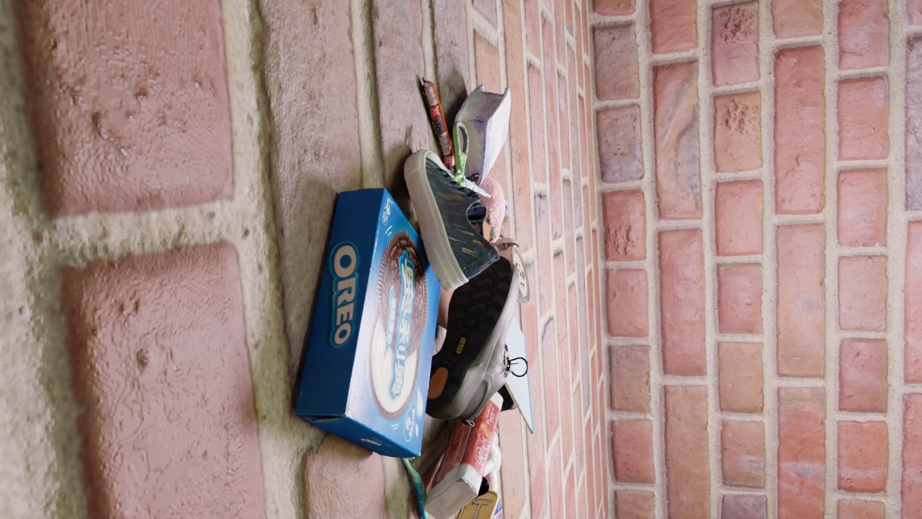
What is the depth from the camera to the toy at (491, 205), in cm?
111.5
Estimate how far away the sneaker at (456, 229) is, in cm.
80.5
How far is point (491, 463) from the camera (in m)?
1.100
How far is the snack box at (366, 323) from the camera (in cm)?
70.4
